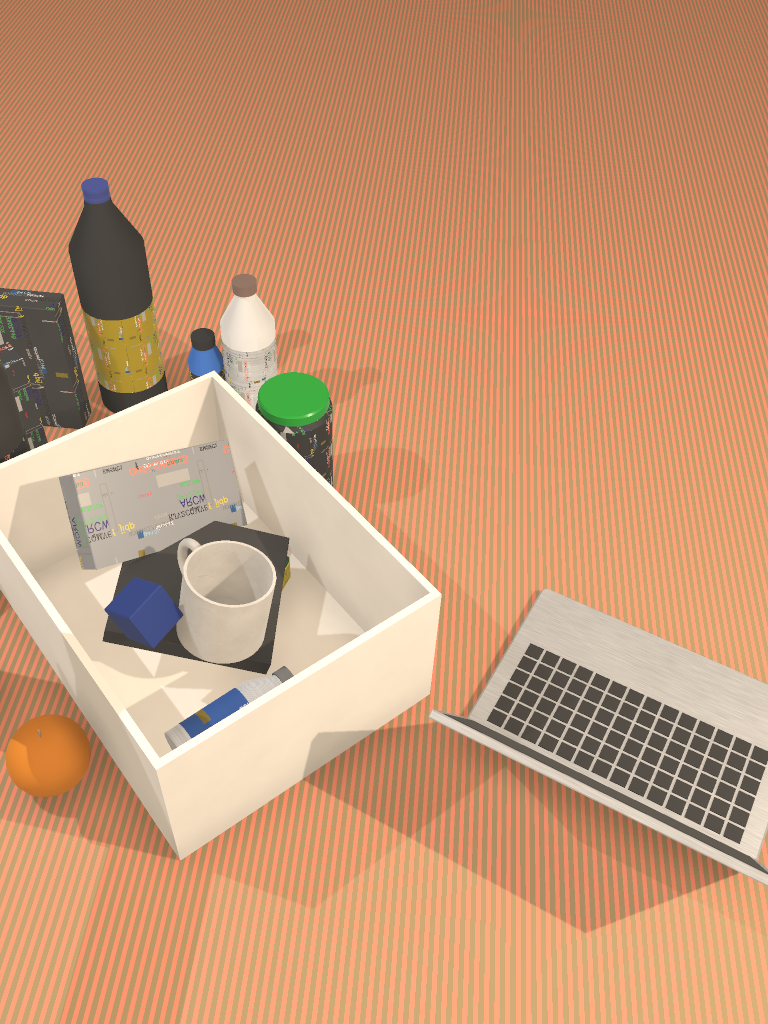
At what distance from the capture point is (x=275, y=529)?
120.3 centimetres

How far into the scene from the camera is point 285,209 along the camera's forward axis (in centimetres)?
170.9

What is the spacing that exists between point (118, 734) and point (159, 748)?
12.3 centimetres

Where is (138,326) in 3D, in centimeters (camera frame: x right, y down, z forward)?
(-30.3, -22.9, 125.7)

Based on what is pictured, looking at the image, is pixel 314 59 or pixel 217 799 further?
pixel 314 59

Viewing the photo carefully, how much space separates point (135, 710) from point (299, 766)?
190 millimetres

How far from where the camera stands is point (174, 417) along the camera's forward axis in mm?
1151

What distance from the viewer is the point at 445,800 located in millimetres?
991

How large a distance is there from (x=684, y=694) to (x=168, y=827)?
0.539 metres

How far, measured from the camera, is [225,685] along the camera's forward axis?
106.8 cm

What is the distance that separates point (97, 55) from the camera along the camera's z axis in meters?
2.085

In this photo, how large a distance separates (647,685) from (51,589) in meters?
0.663

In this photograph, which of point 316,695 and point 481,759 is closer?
point 316,695

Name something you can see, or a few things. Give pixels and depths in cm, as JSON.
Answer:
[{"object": "bottle", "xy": [248, 340], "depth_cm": 124.7}, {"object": "laptop", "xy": [632, 727], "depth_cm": 104.0}]

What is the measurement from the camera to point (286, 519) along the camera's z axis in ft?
3.806

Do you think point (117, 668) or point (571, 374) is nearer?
point (117, 668)

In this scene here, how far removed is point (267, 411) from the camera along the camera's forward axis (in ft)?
3.735

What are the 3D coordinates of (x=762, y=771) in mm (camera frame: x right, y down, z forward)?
(375, 257, 1009)
